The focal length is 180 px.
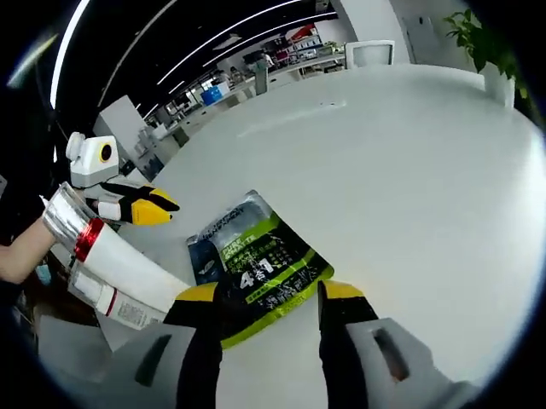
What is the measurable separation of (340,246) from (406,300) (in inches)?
2.80

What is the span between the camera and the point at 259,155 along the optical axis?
12.32 inches

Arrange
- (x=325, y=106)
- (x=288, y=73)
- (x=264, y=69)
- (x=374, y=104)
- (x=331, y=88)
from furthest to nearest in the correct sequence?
(x=288, y=73), (x=264, y=69), (x=331, y=88), (x=325, y=106), (x=374, y=104)

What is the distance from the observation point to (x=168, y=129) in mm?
3061

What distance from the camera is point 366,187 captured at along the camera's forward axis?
6.48 inches

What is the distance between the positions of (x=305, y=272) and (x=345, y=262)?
1.25 inches

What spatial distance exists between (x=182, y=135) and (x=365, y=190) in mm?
3734

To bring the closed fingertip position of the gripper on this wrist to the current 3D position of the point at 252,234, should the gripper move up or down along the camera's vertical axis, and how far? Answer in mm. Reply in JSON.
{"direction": "up", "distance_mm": 24}

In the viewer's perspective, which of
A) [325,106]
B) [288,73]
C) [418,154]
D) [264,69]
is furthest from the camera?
[288,73]

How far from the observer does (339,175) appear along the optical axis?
19.3 cm

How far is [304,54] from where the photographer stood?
330.4 cm

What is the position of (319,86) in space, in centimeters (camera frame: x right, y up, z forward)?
(17.6, 42.9, 53.5)

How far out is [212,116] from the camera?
2.364 metres

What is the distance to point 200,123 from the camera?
2.504 metres

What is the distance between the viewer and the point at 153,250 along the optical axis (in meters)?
0.264

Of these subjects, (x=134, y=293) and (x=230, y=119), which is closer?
(x=134, y=293)

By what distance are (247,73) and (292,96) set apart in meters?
5.223

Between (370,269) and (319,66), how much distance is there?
425.6 cm

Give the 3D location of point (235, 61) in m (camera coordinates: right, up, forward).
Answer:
(-1.080, 4.278, 4.056)

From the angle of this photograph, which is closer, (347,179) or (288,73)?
(347,179)

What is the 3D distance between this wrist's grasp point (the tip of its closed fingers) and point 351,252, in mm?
55

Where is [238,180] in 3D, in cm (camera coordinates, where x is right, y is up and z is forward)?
(-5.3, 3.9, 28.5)

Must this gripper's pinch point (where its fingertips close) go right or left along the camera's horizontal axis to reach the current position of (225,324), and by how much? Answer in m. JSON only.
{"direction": "left", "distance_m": 0.050}

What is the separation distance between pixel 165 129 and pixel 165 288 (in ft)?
12.607

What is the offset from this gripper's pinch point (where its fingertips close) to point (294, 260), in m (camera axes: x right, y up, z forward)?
(0.008, 0.009, 0.017)

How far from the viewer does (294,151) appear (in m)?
0.270

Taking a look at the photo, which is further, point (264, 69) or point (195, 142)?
point (264, 69)
